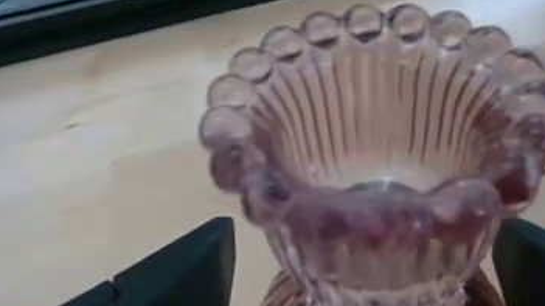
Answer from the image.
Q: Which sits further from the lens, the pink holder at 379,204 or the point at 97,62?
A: The point at 97,62
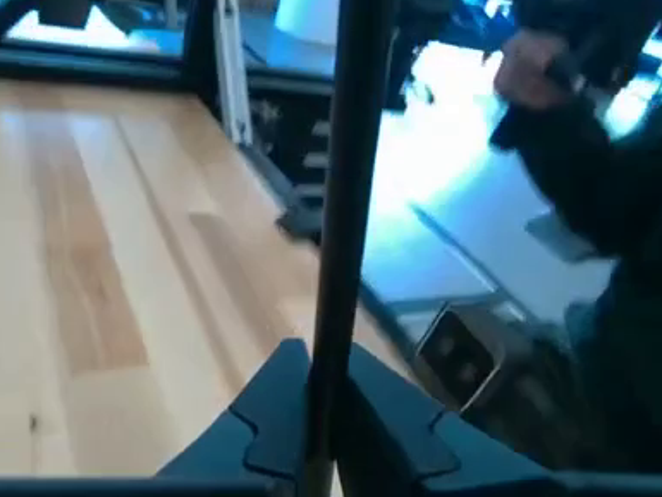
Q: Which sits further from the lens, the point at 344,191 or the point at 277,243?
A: The point at 277,243
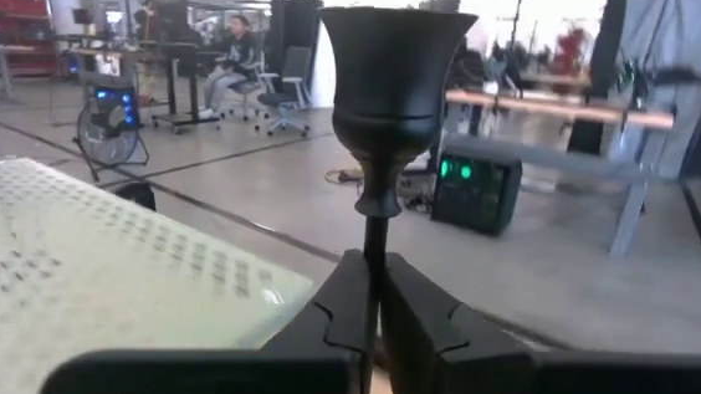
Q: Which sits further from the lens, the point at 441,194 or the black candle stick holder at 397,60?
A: The point at 441,194
